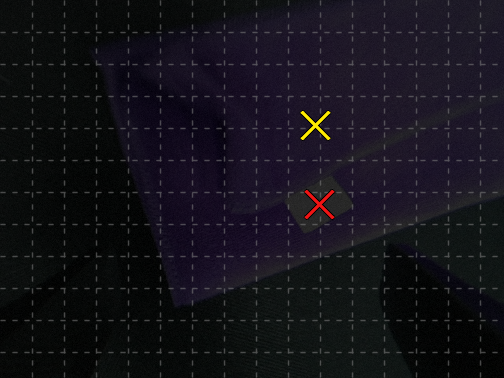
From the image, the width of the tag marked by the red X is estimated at 1.8 centimeters.
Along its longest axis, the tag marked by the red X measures 2.6 centimeters.
